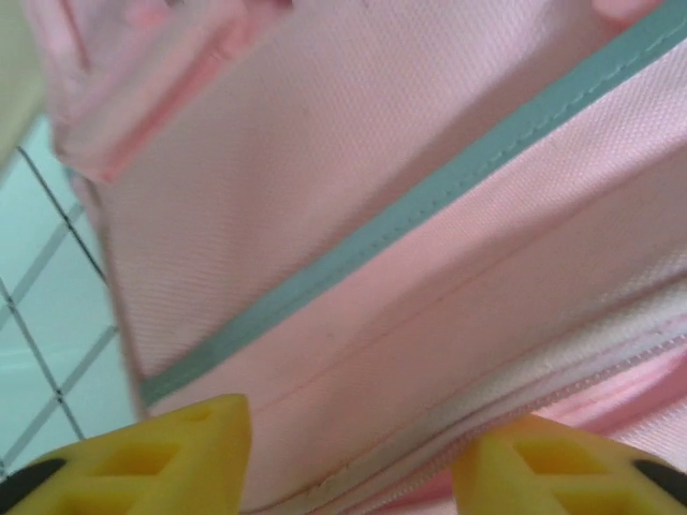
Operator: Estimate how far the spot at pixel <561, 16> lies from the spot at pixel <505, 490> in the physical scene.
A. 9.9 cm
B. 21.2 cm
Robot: A.
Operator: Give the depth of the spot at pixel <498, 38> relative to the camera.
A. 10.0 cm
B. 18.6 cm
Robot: A.
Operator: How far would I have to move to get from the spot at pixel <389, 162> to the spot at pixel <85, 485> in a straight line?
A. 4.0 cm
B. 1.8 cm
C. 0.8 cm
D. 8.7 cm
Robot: D.
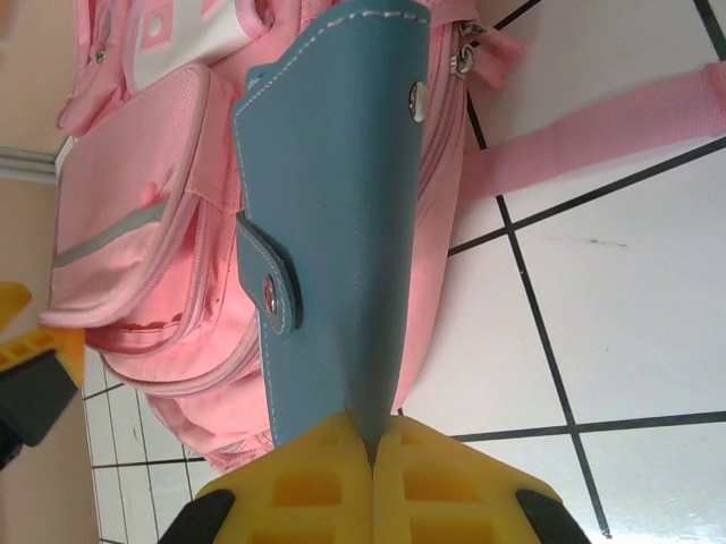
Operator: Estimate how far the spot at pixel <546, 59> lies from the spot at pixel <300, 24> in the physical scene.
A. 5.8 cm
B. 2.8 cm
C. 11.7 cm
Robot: C.
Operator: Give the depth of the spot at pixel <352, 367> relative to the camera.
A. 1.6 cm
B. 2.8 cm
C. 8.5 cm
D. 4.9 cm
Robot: C.
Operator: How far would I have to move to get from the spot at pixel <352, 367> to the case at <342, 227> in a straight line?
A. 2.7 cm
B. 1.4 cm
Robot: A.
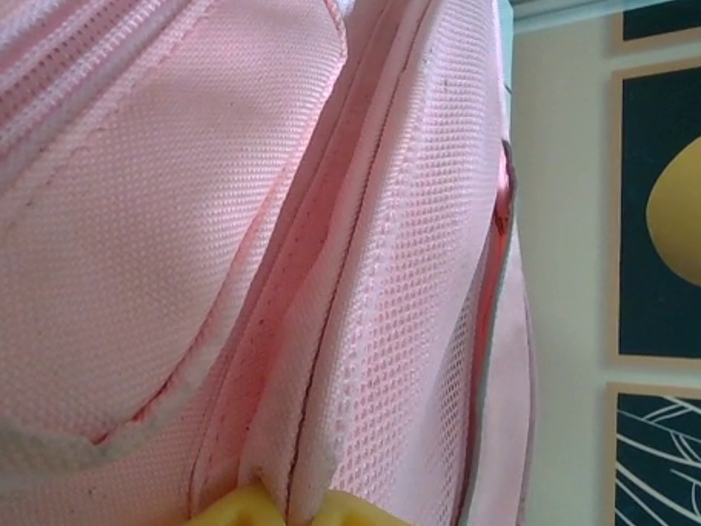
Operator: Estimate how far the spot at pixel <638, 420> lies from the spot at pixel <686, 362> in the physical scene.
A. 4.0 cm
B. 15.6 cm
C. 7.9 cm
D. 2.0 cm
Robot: C.
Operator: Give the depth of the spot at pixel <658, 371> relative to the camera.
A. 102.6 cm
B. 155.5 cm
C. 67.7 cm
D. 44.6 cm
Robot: C.
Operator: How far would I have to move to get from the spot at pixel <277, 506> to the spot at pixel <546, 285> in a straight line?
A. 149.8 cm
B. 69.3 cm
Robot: B.
